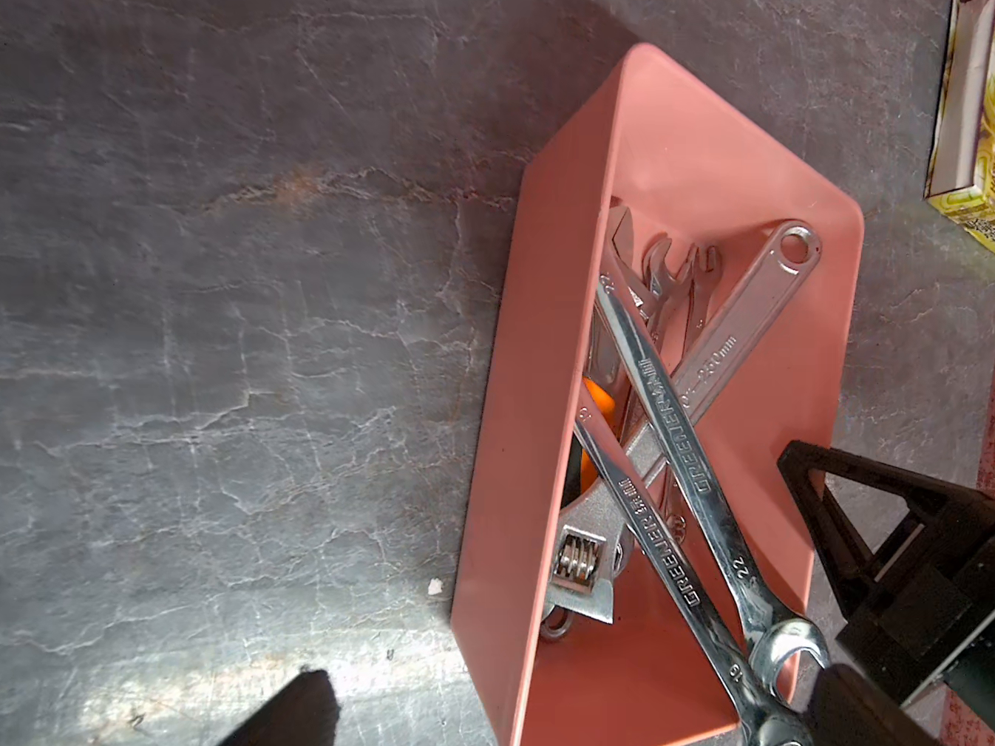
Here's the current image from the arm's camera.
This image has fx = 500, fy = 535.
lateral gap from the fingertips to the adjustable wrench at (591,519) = right by 0.8 cm
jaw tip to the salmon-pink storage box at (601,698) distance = 14.2 cm
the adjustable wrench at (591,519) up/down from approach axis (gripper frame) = down by 6.0 cm
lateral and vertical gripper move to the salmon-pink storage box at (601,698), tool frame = right by 1.2 cm; down by 11.7 cm
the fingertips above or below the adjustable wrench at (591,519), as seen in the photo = below
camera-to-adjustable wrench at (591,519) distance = 23.2 cm
